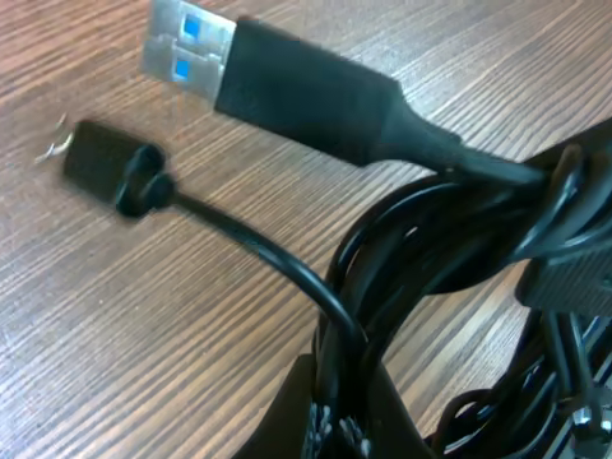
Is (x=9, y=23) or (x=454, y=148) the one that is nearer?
(x=454, y=148)

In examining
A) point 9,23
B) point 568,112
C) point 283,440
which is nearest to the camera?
point 283,440

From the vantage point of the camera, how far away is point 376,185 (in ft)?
0.82

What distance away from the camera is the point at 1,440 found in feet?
0.59

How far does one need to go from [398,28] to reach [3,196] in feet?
0.76

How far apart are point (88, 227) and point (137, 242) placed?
0.02 m

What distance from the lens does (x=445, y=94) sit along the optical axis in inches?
10.65

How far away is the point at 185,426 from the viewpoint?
204mm

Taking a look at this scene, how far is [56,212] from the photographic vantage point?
189 mm

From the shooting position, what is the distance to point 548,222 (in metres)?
0.07

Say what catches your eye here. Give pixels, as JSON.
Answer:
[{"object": "cables", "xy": [430, 242]}]

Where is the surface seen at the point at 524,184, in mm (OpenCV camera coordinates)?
(39, -8, 71)

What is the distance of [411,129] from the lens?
0.214 feet

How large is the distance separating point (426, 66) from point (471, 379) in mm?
212

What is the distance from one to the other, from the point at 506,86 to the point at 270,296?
229mm

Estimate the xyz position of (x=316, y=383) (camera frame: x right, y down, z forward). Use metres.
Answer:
(0.002, 0.031, 0.083)

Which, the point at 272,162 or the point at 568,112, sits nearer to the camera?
the point at 272,162

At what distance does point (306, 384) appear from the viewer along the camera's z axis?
7.8 centimetres
